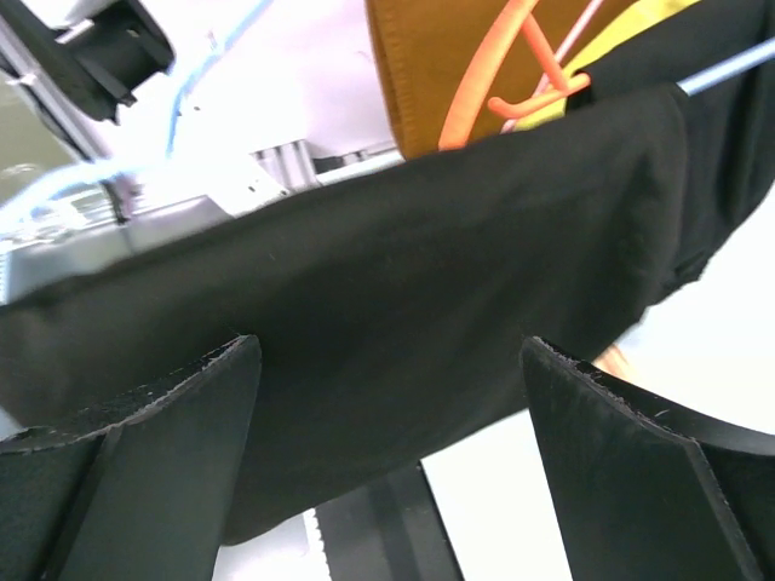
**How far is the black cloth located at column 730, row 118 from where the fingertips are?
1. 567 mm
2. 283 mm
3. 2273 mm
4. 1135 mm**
2.

